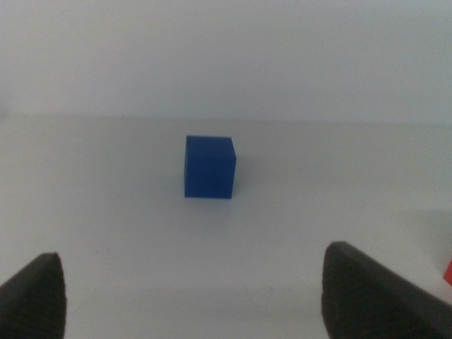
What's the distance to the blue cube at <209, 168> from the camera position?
Depth: 44.0 cm.
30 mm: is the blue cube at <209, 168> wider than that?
Yep
